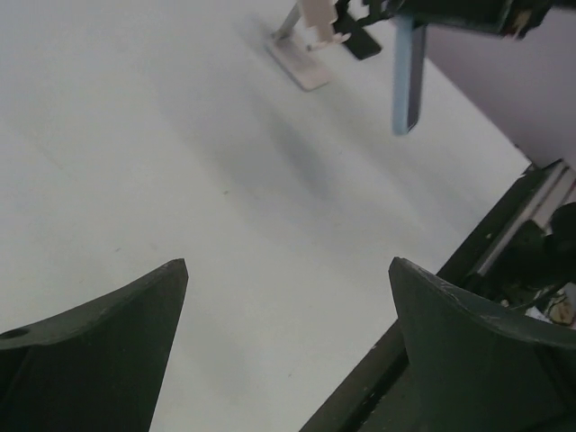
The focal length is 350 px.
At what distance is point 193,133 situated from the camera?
1.462ft

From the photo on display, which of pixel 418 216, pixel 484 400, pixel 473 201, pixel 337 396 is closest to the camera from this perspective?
pixel 484 400

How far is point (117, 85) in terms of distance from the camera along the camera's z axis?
441mm

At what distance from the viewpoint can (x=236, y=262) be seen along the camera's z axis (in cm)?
39.2

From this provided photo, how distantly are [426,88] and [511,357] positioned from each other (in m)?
0.670

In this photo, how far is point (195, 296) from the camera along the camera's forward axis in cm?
36.3

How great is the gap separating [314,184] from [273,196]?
63 mm

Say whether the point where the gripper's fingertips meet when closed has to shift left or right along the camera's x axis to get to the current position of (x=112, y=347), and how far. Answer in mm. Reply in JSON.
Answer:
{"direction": "left", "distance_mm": 43}

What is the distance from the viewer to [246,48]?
0.542 m

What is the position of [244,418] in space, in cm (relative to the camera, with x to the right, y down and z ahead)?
(-4.4, 18.9, 33.1)

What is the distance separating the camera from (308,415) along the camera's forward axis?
350 mm

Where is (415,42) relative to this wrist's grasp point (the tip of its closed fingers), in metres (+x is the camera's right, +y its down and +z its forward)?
(0.098, -0.154, 0.121)

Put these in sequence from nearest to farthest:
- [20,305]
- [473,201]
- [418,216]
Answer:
[20,305] → [418,216] → [473,201]

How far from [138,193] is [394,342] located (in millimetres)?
342

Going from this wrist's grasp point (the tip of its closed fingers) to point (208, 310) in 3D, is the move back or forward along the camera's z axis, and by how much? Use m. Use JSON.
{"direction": "forward", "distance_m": 0.211}

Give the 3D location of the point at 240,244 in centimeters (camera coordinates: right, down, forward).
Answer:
(-5.8, 2.9, 40.3)

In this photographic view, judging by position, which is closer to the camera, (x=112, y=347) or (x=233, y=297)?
(x=112, y=347)

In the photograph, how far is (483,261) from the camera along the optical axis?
51.0 centimetres

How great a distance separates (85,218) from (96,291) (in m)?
0.079

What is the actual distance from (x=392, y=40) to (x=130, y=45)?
1.561 feet

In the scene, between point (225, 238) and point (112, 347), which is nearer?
point (112, 347)

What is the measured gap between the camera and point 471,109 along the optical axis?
0.665 metres

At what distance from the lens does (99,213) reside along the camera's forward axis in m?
0.367

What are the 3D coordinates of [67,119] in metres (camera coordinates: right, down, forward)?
(-0.257, -0.114, 0.400)

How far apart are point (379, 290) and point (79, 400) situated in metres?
0.395

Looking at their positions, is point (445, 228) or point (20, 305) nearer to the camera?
point (20, 305)

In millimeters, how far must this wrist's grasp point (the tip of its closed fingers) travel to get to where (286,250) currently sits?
269
